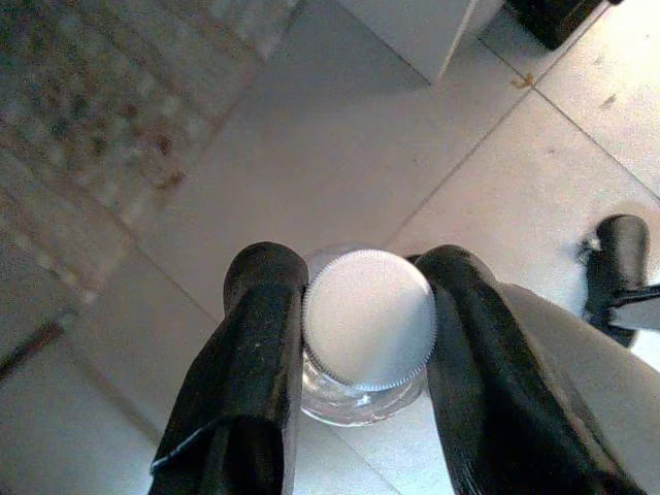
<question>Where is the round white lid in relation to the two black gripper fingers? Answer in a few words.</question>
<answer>Between the two fingers</answer>
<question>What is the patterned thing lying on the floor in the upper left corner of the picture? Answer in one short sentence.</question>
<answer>It looks like a patterned rug.</answer>
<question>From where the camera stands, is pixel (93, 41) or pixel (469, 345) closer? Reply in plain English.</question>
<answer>Pixel (469, 345) is nearer.</answer>
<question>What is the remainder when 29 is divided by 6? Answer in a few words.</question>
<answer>The remainder is 5</answer>
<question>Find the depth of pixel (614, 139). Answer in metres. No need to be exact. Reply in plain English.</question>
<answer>Depth: 0.59 metres.</answer>
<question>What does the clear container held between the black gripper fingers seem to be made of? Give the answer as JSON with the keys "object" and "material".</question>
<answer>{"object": "clear container", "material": "glass or clear plastic"}</answer>
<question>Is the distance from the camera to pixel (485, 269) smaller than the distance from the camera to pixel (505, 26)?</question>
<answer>Yes</answer>
